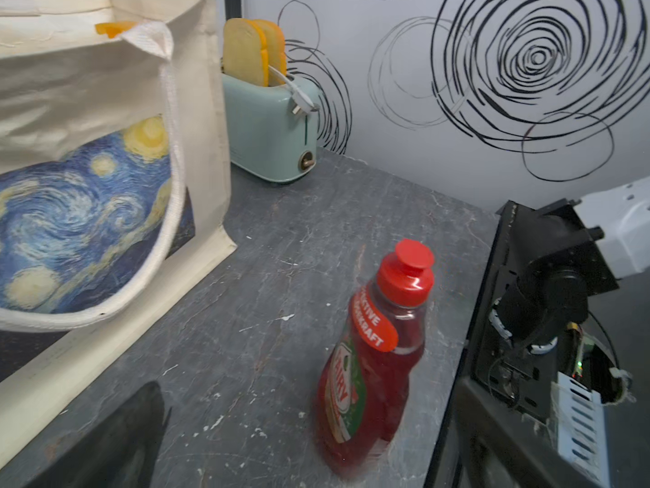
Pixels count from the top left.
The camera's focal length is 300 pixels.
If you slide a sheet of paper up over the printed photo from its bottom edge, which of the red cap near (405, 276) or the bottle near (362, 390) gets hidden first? the bottle
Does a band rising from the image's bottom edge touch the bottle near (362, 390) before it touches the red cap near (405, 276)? yes
